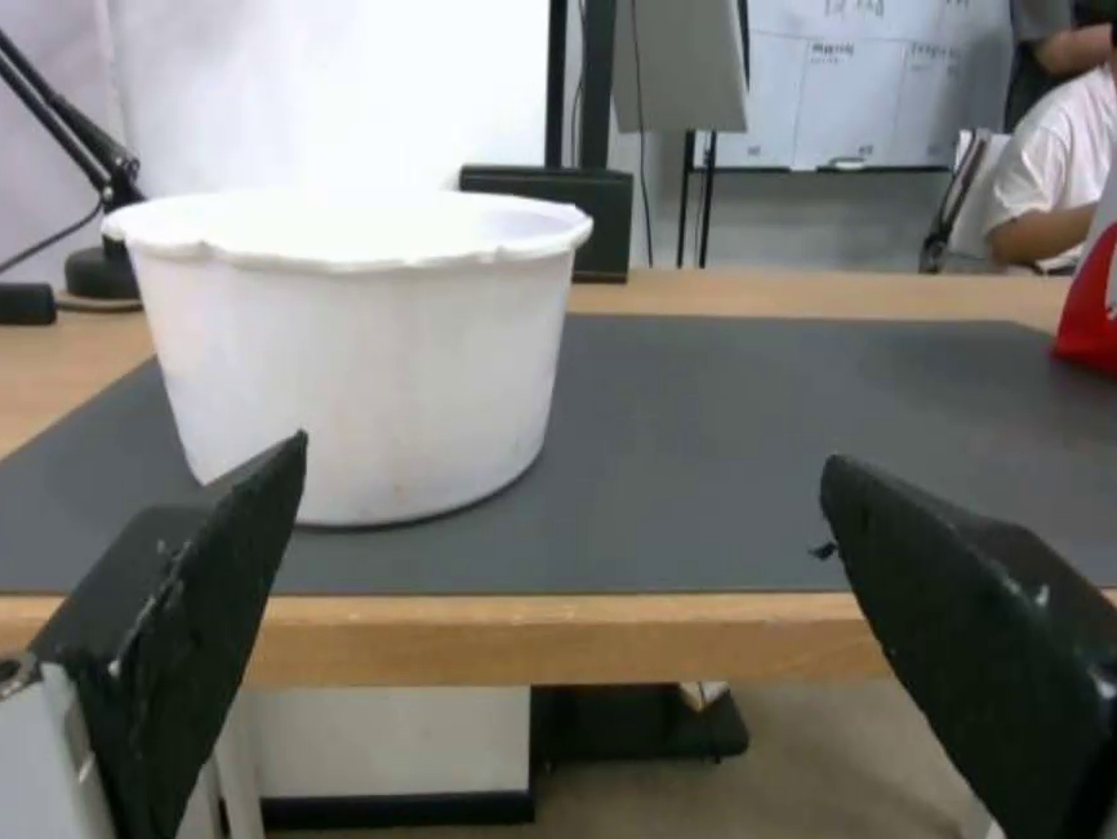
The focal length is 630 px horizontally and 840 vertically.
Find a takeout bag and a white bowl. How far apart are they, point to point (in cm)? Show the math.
Takeout bag: pixel (1095, 324), depth ≈ 49.3 cm
White bowl: pixel (386, 327), depth ≈ 24.0 cm
Gap across the image ≈ 51.6 cm
Depth gap = 49.3 - 24.0 = 25.3 cm
Total distance = sqrt(gap across the image^2 + depth gap^2) = sqrt(51.6^2 + 25.3^2) = 57.5 cm
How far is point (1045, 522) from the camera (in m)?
0.301
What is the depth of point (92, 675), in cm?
7.5
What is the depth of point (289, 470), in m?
0.122
